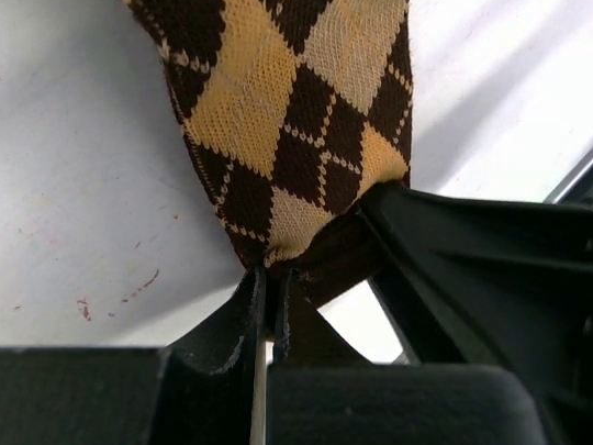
depth of the tan-diamond sock at (297, 91)
I need it in millimeters. Roughly is fine.
114

Looking at this photo, what's the depth of the spot at pixel (472, 326) (millimeters)? Roughly is fine.
119

Which is further off, the spot at pixel (293, 209) or the spot at pixel (237, 332)?
spot at pixel (293, 209)

Which lies at a shorter distance from the camera: the spot at pixel (508, 4) or the spot at pixel (3, 169)?
spot at pixel (3, 169)

Which one is more in the foreground, the spot at pixel (228, 14) or the spot at pixel (382, 110)?
spot at pixel (228, 14)

Report the point-to-point distance between the tan-diamond sock at (297, 91) and the spot at pixel (472, 326). I need it in millimeters. Roughly is fine.
81

